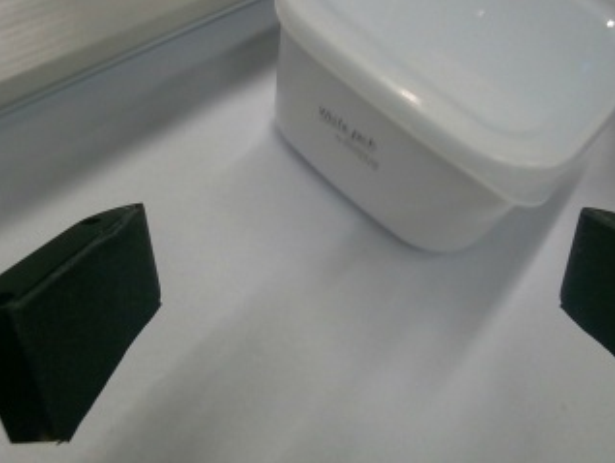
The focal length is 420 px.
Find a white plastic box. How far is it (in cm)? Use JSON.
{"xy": [449, 95], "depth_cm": 12.5}
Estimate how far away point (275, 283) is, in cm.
15.0
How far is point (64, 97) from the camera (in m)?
0.172
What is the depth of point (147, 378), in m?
0.126
